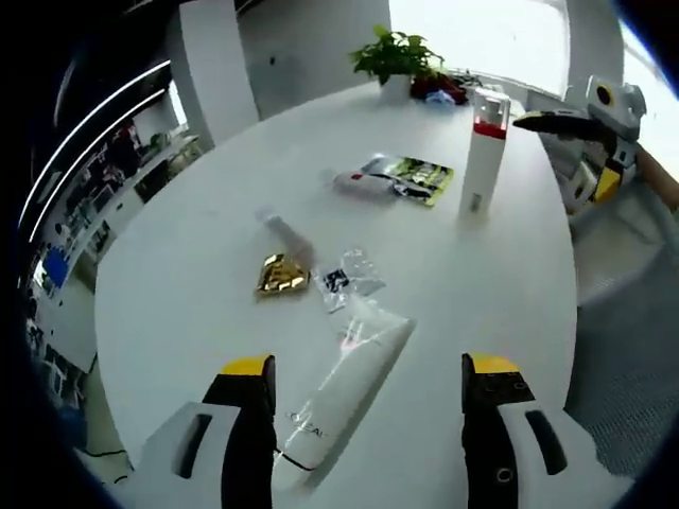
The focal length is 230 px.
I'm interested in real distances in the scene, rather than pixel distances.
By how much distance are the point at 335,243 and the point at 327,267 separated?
0.122 ft

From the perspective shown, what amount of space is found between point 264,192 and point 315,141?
0.230 m

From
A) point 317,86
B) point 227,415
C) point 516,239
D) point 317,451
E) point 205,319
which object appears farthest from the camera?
point 317,86

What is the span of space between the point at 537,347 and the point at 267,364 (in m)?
0.226

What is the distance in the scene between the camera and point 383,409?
0.493 ft

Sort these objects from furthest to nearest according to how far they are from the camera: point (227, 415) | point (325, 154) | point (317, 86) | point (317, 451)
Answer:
point (317, 86) → point (325, 154) → point (317, 451) → point (227, 415)

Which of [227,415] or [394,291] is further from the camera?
[394,291]

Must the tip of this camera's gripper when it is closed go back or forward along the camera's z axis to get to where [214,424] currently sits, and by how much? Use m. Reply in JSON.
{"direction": "back", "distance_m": 0.077}

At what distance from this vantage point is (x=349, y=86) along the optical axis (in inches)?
78.39

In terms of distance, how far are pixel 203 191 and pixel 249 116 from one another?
2.474 meters

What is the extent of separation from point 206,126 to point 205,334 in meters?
2.625

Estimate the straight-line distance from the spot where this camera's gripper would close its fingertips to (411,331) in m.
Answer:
0.081

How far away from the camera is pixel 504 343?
16.8cm

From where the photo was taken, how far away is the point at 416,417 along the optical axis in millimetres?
143

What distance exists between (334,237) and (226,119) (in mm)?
2672

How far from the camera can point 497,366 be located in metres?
0.085

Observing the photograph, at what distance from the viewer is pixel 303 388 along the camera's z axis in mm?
166

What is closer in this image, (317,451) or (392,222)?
(317,451)

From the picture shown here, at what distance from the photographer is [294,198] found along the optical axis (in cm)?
34.1

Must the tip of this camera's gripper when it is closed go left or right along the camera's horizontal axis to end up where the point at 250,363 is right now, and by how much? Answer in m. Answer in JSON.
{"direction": "left", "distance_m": 0.052}

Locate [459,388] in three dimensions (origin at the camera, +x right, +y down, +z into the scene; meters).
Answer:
(0.080, 0.104, 0.151)

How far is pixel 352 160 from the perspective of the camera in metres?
0.401

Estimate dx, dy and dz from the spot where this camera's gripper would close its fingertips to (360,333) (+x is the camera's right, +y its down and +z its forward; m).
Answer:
(0.001, 0.014, 0.071)

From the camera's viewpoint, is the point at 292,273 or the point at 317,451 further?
the point at 292,273

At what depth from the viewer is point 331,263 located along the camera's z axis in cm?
24.8

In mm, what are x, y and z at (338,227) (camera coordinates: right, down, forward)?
(-30, -44, 285)

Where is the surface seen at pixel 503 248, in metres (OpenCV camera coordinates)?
(0.171, -0.016, 0.235)
